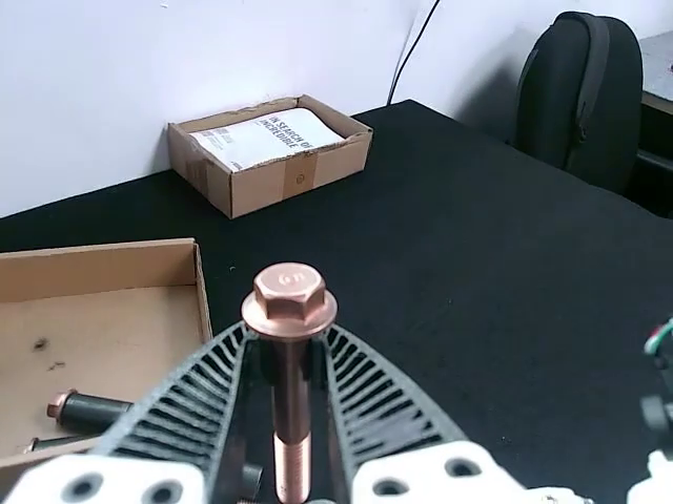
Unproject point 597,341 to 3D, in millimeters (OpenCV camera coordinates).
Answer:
(226, 81, 402)

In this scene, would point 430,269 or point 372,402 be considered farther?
point 430,269

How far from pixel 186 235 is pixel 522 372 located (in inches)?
11.57

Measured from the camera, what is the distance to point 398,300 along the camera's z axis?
40.0cm

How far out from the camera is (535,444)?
1.035 feet

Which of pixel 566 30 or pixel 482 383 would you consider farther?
pixel 566 30

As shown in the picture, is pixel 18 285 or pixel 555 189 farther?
pixel 555 189

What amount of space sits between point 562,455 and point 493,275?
17.4 cm

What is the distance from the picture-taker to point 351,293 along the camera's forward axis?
397mm

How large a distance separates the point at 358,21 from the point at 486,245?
0.320 m

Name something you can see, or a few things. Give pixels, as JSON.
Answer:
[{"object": "copper bolt", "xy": [290, 303]}]

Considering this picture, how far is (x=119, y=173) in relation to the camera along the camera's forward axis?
47.3cm

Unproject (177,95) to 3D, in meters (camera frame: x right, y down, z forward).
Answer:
(-0.148, -0.149, 0.474)

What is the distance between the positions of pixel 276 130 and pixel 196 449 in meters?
0.464

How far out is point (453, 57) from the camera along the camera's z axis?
2.449ft

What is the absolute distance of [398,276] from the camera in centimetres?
42.4

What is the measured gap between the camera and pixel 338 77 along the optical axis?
61.9 centimetres

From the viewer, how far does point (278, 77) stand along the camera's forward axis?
55.2cm
